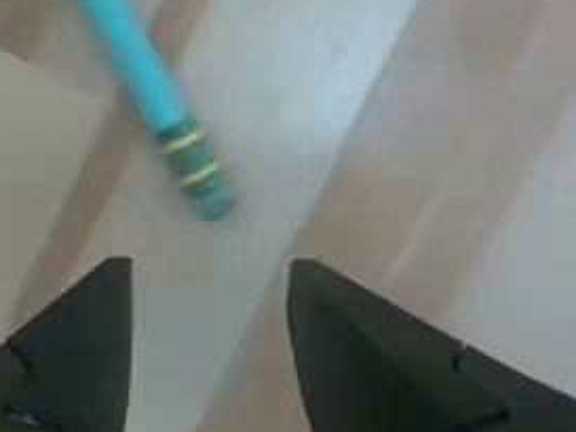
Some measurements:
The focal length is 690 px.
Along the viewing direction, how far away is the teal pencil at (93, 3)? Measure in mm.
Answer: Maybe 116 millimeters.
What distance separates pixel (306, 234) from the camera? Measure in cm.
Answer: The depth is 14.0 centimeters.
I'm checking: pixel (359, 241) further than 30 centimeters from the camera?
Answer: Nope.
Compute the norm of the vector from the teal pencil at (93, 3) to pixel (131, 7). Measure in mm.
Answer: They're about 8 millimeters apart.
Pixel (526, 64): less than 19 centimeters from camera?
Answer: Yep.
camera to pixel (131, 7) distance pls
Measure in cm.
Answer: 12.1 centimeters or so.
